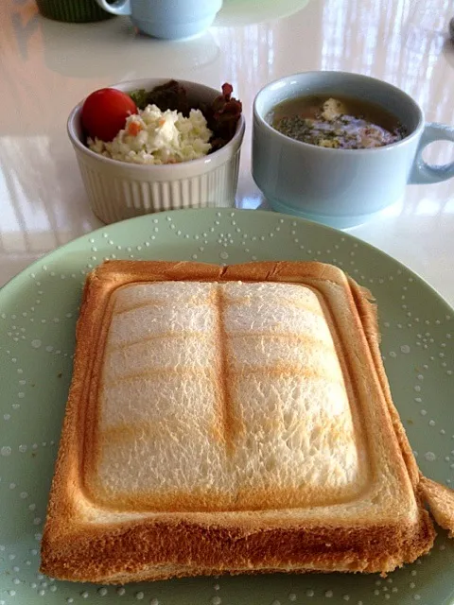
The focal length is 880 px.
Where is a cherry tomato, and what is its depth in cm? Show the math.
Location: (106, 112)
Endpoints: (87, 131), (126, 94)
Size in pixels = sqrt((126 - 87)**2 + (131 - 94)**2) = 54 px
Actual size ~ 2.8 cm
Distance from the camera = focal length * actual size / size in pixels = 880 * 2.8 / 54 = 45.6 cm
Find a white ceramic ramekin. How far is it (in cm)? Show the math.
Location: (156, 181)
Endpoints: (82, 175), (237, 165)
Size in pixels = sqrt((237 - 82)**2 + (175 - 165)**2) = 155 px
Actual size ~ 7.9 cm
Distance from the camera = focal length * actual size / size in pixels = 880 * 7.9 / 155 = 44.9 cm
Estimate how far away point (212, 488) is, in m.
0.347
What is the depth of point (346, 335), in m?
0.397
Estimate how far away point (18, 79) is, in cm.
60.3
